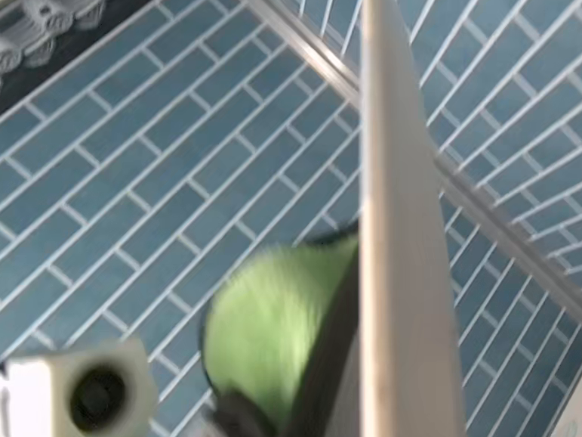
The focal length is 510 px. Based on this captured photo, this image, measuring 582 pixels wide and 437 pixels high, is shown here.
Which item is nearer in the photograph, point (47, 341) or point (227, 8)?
point (47, 341)

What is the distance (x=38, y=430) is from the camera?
0.558 feet

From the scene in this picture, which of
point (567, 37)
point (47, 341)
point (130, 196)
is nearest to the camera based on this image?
point (567, 37)

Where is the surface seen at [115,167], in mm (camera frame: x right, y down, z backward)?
(-214, -59, -753)

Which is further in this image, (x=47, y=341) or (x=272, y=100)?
(x=272, y=100)

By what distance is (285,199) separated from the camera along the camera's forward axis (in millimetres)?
773

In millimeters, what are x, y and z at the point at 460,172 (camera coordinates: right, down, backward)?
(273, -69, -786)

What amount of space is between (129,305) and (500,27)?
551mm

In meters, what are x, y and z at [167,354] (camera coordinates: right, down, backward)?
(-0.148, 0.164, -0.710)

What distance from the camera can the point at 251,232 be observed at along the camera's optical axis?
0.756m

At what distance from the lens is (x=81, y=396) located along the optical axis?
178 millimetres

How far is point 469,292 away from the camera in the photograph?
0.770 meters

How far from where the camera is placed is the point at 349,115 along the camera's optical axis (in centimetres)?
81.6

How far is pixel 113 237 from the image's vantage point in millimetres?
734

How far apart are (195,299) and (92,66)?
31.9cm

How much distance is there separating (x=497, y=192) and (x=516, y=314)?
0.631 feet

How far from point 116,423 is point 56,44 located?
697 mm

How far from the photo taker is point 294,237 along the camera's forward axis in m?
0.761

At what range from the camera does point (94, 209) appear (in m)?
0.739

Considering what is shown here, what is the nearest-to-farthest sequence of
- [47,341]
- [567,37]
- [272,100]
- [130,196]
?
[567,37], [47,341], [130,196], [272,100]

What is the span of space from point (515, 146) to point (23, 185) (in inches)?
24.49

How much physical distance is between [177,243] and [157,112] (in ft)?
0.566

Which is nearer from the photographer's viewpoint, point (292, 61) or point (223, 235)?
point (223, 235)
